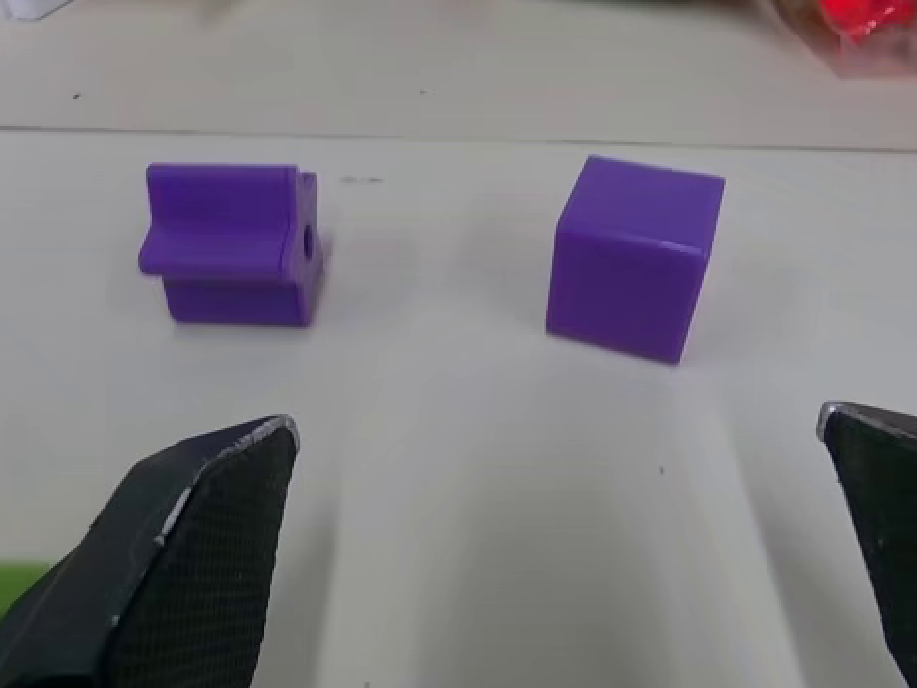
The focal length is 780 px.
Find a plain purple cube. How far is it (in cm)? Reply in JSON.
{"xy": [635, 255], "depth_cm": 15.7}
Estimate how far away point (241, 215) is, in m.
0.165
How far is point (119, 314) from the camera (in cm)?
18.7
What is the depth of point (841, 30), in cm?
28.8
